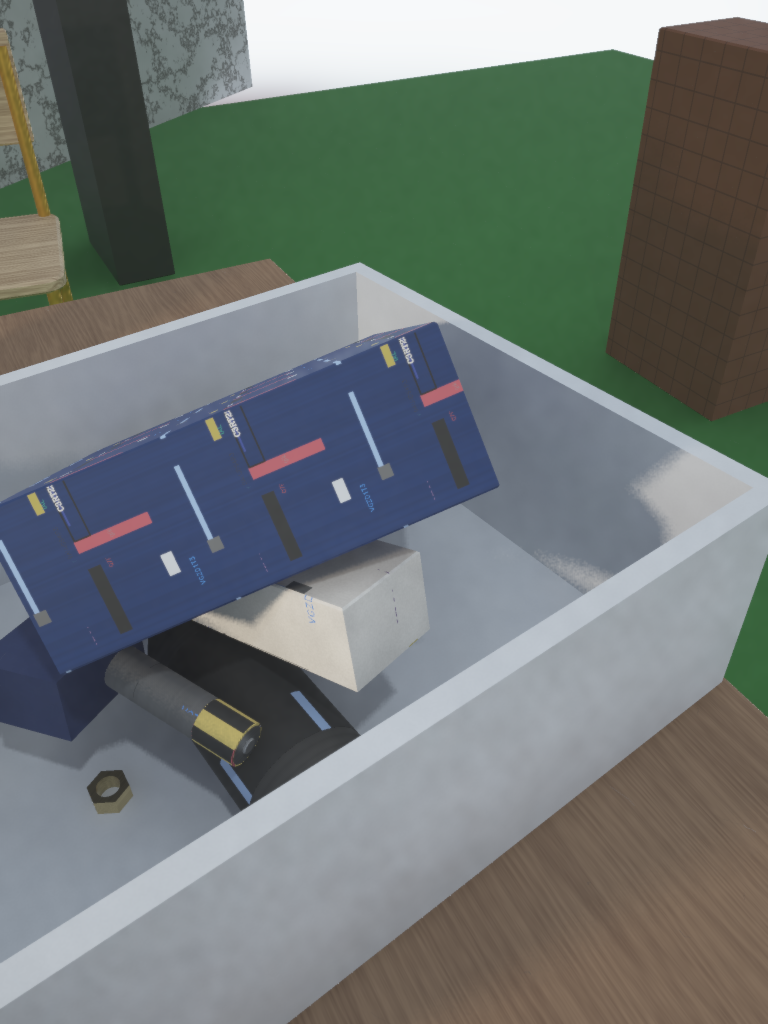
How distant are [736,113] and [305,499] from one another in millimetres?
1869

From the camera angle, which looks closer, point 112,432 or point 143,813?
point 143,813

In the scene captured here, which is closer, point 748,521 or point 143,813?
point 748,521

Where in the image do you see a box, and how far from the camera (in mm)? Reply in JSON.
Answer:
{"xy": [242, 494], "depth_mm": 295}

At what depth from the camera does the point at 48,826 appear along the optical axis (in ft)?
1.196

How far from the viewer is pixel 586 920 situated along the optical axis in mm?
335

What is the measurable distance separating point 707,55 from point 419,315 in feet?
5.596

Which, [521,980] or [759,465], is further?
[759,465]

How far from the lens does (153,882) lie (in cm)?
22.3

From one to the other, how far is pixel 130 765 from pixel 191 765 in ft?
0.091

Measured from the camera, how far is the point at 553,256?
2947 mm

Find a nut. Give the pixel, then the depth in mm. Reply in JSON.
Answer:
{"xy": [107, 783], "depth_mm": 376}

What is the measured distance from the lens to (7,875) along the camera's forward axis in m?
0.348

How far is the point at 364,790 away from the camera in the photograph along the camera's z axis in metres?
0.255

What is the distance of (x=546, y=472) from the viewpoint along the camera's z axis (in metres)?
0.453

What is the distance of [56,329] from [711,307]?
1684 millimetres

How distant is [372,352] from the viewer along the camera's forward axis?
29.2 cm

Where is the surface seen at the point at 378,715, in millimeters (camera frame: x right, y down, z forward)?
(-3, 97, 407)

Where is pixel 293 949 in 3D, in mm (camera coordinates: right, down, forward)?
(-30, 143, 279)
